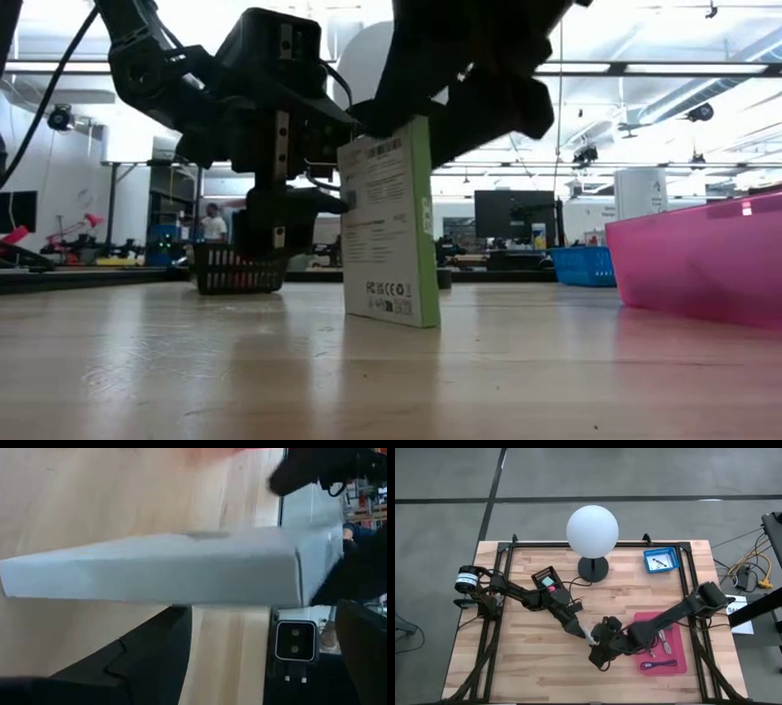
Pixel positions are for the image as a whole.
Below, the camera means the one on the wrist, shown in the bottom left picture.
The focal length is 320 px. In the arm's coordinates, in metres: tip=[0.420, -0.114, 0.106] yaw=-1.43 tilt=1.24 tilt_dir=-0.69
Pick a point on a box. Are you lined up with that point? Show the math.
Box: at (166, 566)
Spot straight below the gripper: (70, 628)
Error right in the picture ≈ -0.039 m (as if seen from straight overhead; perspective puts the point's pixel right of the landing spot)
Error up in the picture ≈ 0.007 m
Picture right, in the arm's axes = (cos(yaw), sin(yaw)) = (cos(-1.43), sin(-1.43)) = (0.140, -0.990)
Picture up, in the arm's axes = (-sin(yaw), cos(yaw)) = (0.990, 0.140)
Move = error right * picture right + error up * picture up = -0.039 * (0.140, -0.990) + 0.007 * (0.990, 0.140) = (0.001, 0.040) m
Goal = tip + move = (0.420, -0.114) + (0.001, 0.040) = (0.421, -0.074) m
Distance to move = sqrt(0.001^2 + 0.040^2) = 0.040 m
Lined up (within 0.02 m)? 0.040 >= 0.02, so no
